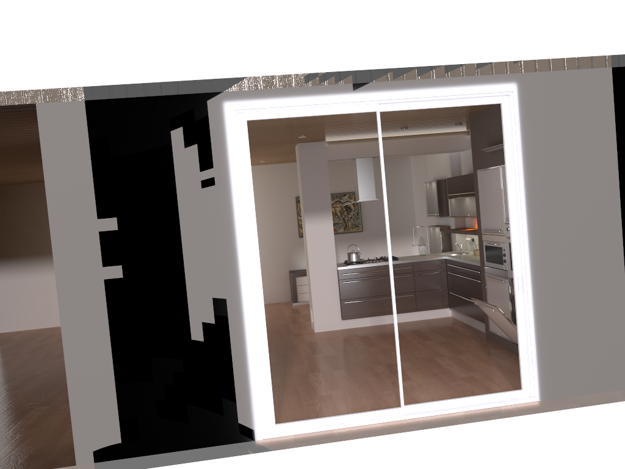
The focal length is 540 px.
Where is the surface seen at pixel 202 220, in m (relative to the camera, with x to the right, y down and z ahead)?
(-0.84, -0.11, 4.11)

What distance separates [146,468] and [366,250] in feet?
23.7

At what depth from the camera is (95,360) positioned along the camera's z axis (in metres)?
4.05

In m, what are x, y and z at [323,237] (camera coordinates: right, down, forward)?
(0.15, 0.04, 7.71)

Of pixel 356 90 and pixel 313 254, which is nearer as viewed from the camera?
pixel 356 90

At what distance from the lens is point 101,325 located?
4049mm

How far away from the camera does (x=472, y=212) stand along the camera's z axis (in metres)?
7.38

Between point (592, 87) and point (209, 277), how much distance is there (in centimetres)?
347

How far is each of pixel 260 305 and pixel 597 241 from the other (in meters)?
2.84

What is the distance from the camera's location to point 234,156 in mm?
4123

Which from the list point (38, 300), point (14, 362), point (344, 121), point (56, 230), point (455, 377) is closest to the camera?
point (56, 230)

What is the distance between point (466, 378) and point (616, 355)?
51.8 inches

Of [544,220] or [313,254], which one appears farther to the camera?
[313,254]

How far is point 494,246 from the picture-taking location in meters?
6.17

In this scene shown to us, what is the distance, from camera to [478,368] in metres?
5.49

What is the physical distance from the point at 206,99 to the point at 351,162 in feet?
22.4

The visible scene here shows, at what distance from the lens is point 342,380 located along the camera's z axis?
551 centimetres

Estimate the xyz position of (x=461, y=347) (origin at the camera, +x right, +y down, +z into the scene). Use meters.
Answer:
(1.74, 1.32, 6.29)

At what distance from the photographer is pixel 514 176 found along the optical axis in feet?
14.6

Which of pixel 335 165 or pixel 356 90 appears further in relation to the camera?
pixel 335 165

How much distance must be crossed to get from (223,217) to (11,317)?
7849 mm

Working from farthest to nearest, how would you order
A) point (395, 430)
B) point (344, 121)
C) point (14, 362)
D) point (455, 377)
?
point (14, 362) → point (344, 121) → point (455, 377) → point (395, 430)

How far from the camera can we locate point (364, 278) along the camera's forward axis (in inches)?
304
